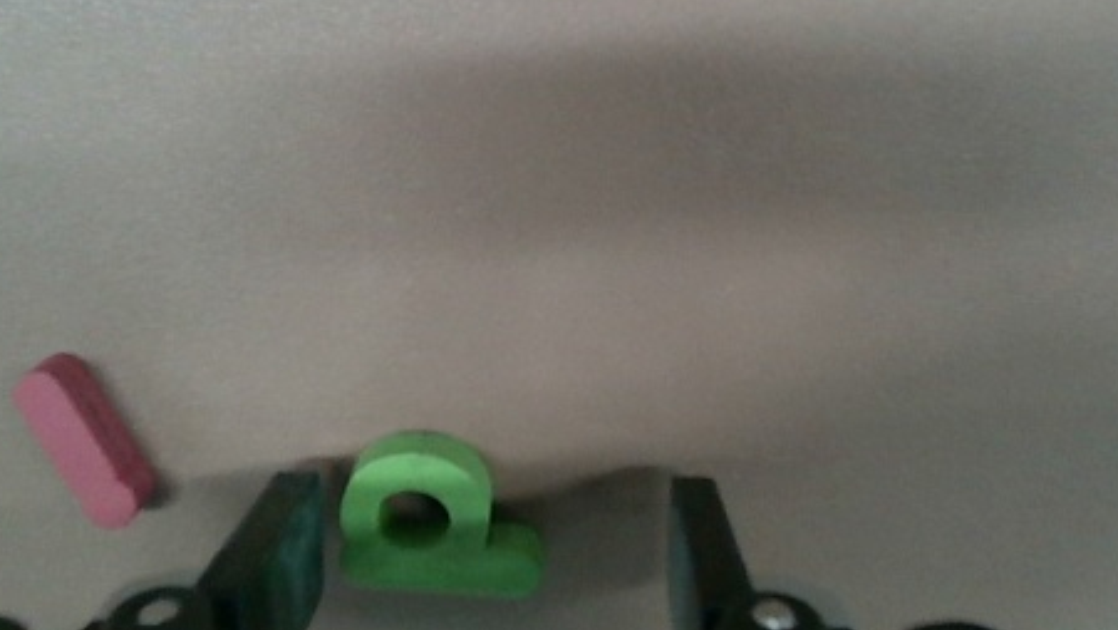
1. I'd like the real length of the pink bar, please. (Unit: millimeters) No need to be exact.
28
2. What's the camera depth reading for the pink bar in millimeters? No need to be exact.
148
